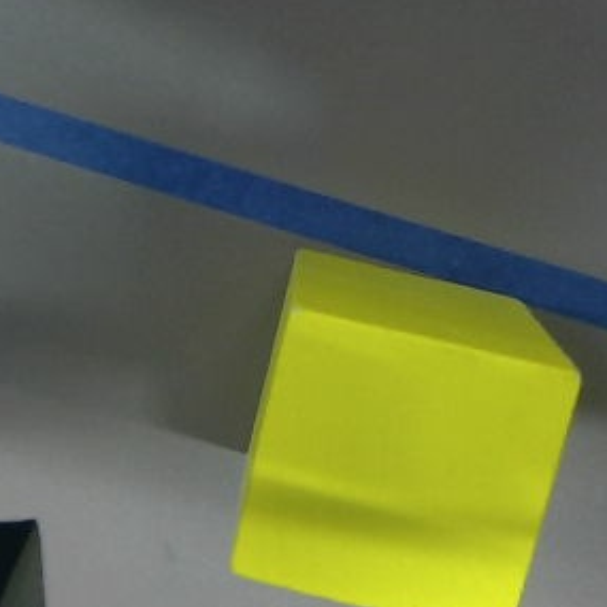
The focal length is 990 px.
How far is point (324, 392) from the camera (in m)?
0.153
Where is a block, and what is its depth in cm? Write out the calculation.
Position in the image: (401, 446)
Endpoints: (259, 409), (554, 482)
Size in pixels = √((554 − 259)² + (482 − 409)²) = 304 px
Physical size ≈ 4.7 cm
Distance from the camera = focal length × physical size ÷ size in pixels = 990 × 4.7 ÷ 304 = 15.3 cm
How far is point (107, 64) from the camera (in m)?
0.202
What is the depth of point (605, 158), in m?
0.200
